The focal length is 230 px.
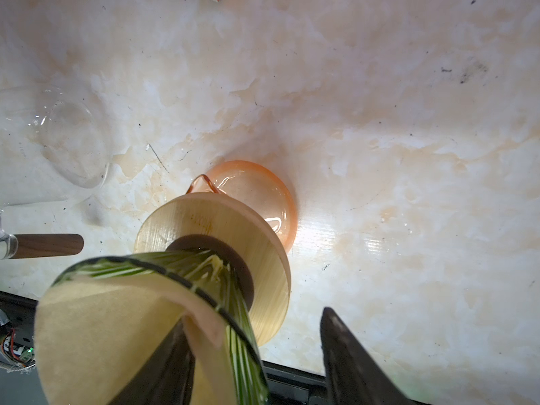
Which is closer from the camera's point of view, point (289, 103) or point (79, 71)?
point (289, 103)

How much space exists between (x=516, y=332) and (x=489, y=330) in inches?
0.73

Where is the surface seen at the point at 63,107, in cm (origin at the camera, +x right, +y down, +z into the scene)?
(-22.6, -9.7, 23.3)

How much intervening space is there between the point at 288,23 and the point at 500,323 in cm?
29.6

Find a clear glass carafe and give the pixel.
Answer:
[76, 151]

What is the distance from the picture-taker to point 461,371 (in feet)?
0.768

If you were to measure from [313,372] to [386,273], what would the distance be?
0.146m

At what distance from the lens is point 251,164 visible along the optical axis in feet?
0.692

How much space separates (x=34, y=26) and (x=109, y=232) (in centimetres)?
21.6

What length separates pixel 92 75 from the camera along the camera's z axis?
21.5 cm

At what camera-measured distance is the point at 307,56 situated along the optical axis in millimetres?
176

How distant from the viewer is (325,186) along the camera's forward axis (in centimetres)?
20.5

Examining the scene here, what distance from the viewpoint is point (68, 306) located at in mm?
81

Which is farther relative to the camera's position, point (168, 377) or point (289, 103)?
point (289, 103)

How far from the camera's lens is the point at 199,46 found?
0.619 feet

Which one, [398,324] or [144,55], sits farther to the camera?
[398,324]

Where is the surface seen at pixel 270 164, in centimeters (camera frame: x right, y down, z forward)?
(0.0, -3.3, 20.8)

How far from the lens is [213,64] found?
191 millimetres
